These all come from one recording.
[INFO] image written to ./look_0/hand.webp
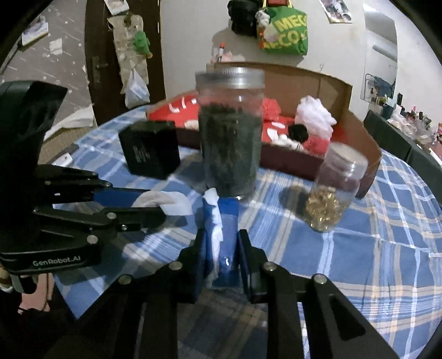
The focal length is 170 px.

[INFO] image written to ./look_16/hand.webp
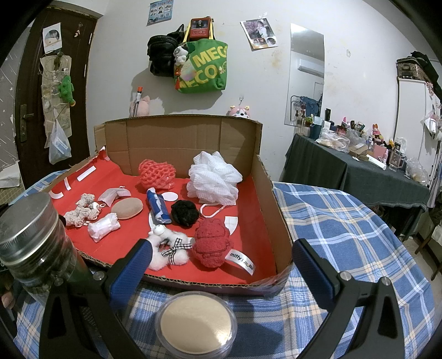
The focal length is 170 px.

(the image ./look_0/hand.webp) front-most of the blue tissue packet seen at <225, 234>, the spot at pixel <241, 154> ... blue tissue packet seen at <225, 234>
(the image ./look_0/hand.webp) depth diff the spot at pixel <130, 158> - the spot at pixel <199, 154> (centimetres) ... -4.6
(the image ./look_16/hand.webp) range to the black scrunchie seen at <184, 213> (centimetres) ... 22.4
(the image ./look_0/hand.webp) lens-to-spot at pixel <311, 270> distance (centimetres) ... 11.7
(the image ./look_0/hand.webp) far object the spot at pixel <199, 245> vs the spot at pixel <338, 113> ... spot at pixel <338, 113>
